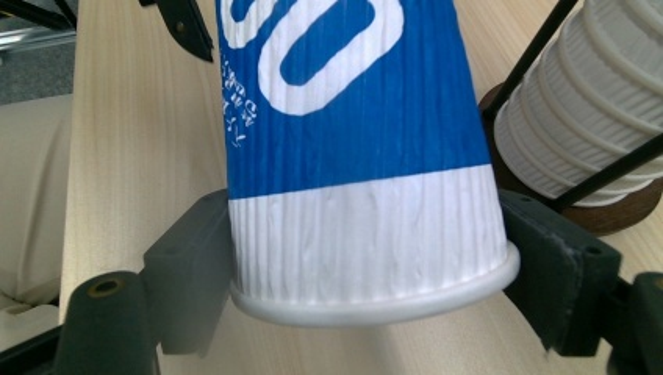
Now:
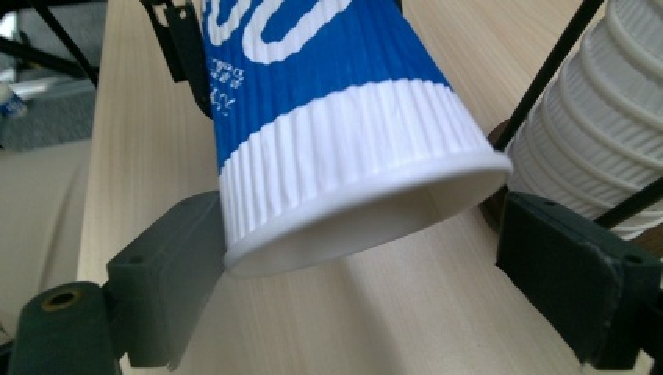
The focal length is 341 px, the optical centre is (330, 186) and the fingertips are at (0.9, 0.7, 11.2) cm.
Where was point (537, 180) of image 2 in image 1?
[528, 143]
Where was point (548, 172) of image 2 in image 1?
[539, 135]
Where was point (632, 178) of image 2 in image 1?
[621, 142]
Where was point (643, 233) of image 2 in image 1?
[625, 197]
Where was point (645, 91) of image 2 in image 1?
[644, 50]
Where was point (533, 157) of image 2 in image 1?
[527, 119]
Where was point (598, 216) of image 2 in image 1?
[582, 180]
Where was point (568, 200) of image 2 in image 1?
[556, 164]
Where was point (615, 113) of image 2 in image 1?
[612, 73]
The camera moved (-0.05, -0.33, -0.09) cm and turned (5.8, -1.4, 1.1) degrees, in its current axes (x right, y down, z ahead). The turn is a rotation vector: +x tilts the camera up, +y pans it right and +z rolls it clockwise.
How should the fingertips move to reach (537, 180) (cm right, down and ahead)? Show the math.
Same point in image 1: (528, 143)
Lens distortion: small
Corrected for the turn = (528, 143) rotated by (-5.8, 1.4, -1.1) degrees = (537, 173)
Parallax in y = 173 - 180 = -7 px, too small to triangulate
Depth ≈ 16.8 cm
Right of the camera = (x - centre x) * depth / focal length = (537 - 330) * 16.8 / 341 = 10.2 cm
Down from the camera = (y - centre y) * depth / focal length = (180 - 186) * 16.8 / 341 = -0.3 cm
Offset = (right, down, depth) - fingertips = (10.2, -0.3, 16.8) - (0.9, 0.7, 11.2) = (9.3, -1.0, 5.6) cm
Between the fingers? no
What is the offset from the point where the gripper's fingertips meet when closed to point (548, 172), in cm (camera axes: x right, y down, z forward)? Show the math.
Same point in image 1: (539, 135)
Lens distortion: small
Corrected for the turn = (539, 135) rotated by (-5.8, 1.4, -1.1) degrees = (548, 165)
Parallax in y = 165 - 172 = -7 px, too small to triangulate
Depth ≈ 16.1 cm
Right of the camera = (x - centre x) * depth / focal length = (548 - 330) * 16.1 / 341 = 10.3 cm
Down from the camera = (y - centre y) * depth / focal length = (172 - 186) * 16.1 / 341 = -0.7 cm
Offset = (right, down, depth) - fingertips = (10.3, -0.7, 16.1) - (0.9, 0.7, 11.2) = (9.4, -1.4, 4.9) cm
Between the fingers? no
